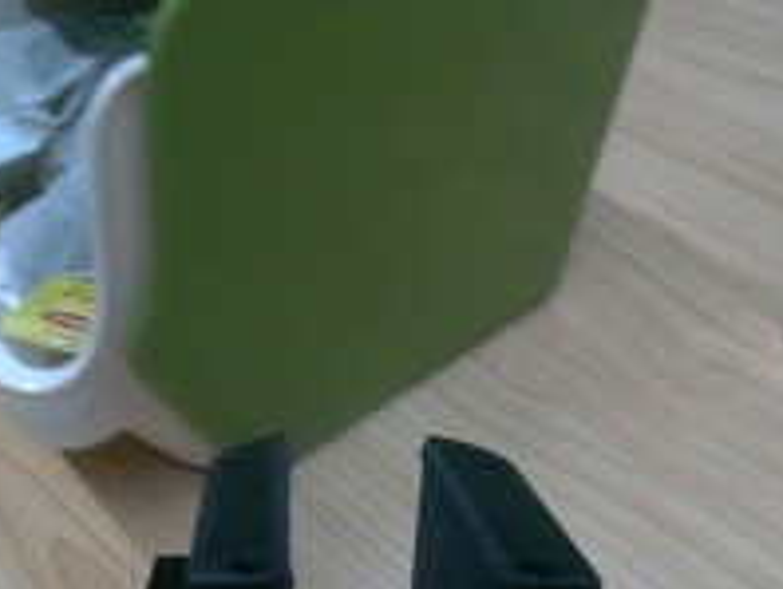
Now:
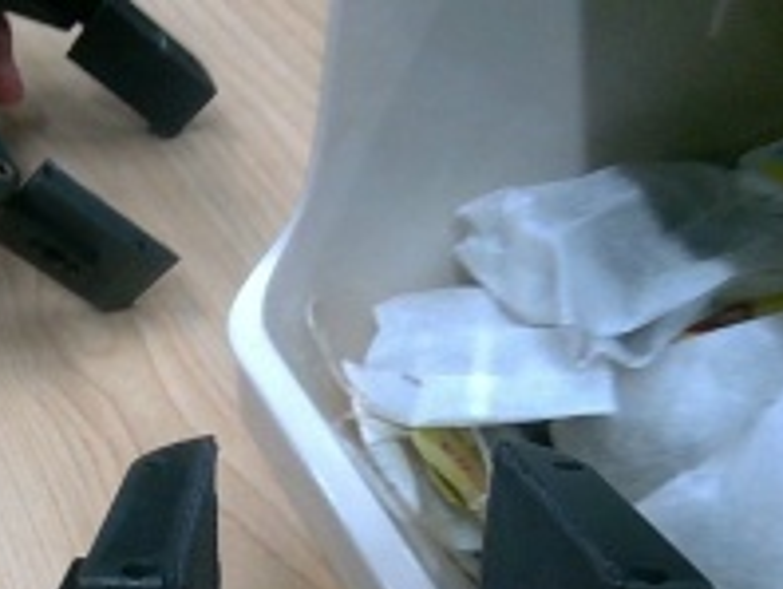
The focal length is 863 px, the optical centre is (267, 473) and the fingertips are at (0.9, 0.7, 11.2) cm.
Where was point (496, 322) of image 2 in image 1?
out of view
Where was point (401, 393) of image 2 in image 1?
out of view
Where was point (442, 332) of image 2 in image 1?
out of view
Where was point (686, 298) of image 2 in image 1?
[74, 77]
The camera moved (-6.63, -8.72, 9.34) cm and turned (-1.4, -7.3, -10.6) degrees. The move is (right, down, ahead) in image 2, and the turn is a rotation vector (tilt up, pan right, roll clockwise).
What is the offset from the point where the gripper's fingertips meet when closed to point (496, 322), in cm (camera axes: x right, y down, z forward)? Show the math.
Match in image 1: out of view, so can't triangulate
Depth ~ 14.4 cm
Right of the camera = (x - centre x) * depth / focal length = (496 - 267) * 14.4 / 863 = 3.8 cm
Down from the camera = (y - centre y) * depth / focal length = (322 - 473) * 14.4 / 863 = -2.5 cm
From the fingertips = (right, down, depth) - fingertips = (3.8, -2.5, 14.4) - (0.9, 0.7, 11.2) = (2.9, -3.2, 3.2) cm
Is that point where the fingertips would close? no
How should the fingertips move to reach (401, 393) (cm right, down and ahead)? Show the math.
Match in image 1: out of view, so can't triangulate
Depth ~ 14.4 cm
Right of the camera = (x - centre x) * depth / focal length = (401 - 267) * 14.4 / 863 = 2.2 cm
Down from the camera = (y - centre y) * depth / focal length = (393 - 473) * 14.4 / 863 = -1.3 cm
From the fingertips = (right, down, depth) - fingertips = (2.2, -1.3, 14.4) - (0.9, 0.7, 11.2) = (1.3, -2.0, 3.2) cm
Is that point where the fingertips would close? no
